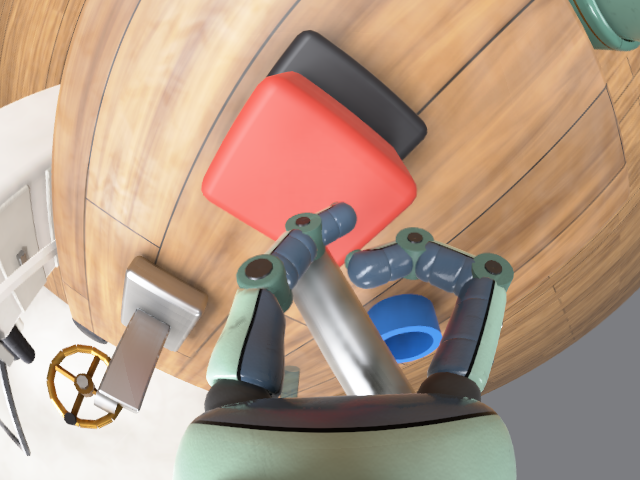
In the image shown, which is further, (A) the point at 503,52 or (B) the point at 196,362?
(B) the point at 196,362

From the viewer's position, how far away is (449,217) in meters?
0.25

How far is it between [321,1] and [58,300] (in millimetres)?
3485

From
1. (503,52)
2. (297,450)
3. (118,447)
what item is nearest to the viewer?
(297,450)

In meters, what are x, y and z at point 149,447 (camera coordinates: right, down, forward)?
(-1.688, 2.054, 1.670)

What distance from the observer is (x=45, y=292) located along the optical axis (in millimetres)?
1784

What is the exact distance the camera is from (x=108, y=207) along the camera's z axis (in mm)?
256

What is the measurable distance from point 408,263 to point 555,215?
32.1cm

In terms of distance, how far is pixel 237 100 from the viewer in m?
0.19

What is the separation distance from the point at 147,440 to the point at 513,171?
3.19 metres

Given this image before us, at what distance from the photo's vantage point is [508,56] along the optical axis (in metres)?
0.15

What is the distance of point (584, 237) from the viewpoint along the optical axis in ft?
0.83

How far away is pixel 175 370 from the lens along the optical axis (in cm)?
55.7

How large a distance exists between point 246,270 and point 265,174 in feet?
0.24

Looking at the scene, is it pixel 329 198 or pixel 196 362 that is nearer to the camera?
pixel 329 198

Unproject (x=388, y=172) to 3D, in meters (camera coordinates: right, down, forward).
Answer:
(0.033, -0.033, 0.123)

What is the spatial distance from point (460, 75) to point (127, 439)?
3.20 meters

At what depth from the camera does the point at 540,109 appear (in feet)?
0.55

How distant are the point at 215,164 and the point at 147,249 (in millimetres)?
248

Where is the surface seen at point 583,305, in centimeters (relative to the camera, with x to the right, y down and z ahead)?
(255.9, 63.6, 161.6)

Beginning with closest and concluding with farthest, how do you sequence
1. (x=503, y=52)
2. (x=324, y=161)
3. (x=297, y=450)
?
(x=297, y=450)
(x=324, y=161)
(x=503, y=52)

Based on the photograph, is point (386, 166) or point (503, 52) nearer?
point (386, 166)

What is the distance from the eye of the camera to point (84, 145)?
20.4cm
